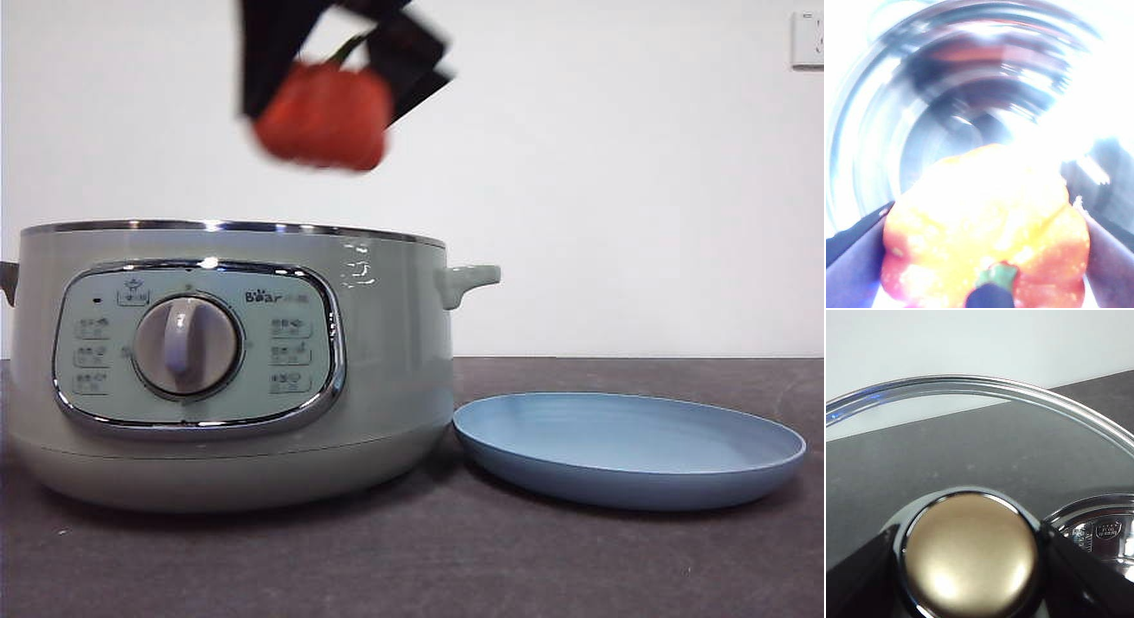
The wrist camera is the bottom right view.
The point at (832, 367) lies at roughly 75cm from the camera.
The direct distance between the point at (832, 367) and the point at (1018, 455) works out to 40cm.
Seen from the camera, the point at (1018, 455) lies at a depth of 74cm.
